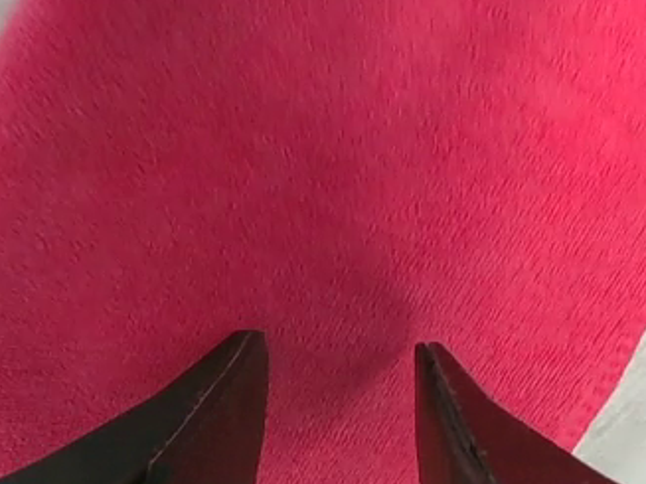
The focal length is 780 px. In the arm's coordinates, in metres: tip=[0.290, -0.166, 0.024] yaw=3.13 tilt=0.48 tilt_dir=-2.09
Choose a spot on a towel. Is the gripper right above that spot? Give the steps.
Towel: pixel (370, 70)
Going straight down, the gripper lands at: (328, 331)
Offset right in the image ≈ 0.008 m
Offset up in the image ≈ 0.052 m
Image right, in the arm's axes = (cos(yaw), sin(yaw)) = (cos(3.13), sin(3.13)) = (-1.000, 0.012)
Image up, in the arm's axes = (-sin(yaw), cos(yaw)) = (-0.012, -1.000)
Move = offset right × image right + offset up × image up = 0.008 × (-1.000, 0.012) + 0.052 × (-0.012, -1.000) = (-0.009, -0.052) m
Goal = tip + move = (0.290, -0.166) + (-0.009, -0.052) = (0.281, -0.218) m
Distance to move = √((-0.009)² + (-0.052)²) = 0.053 m
Lined up (within 0.02 m)? 0.053 ≥ 0.02, so no
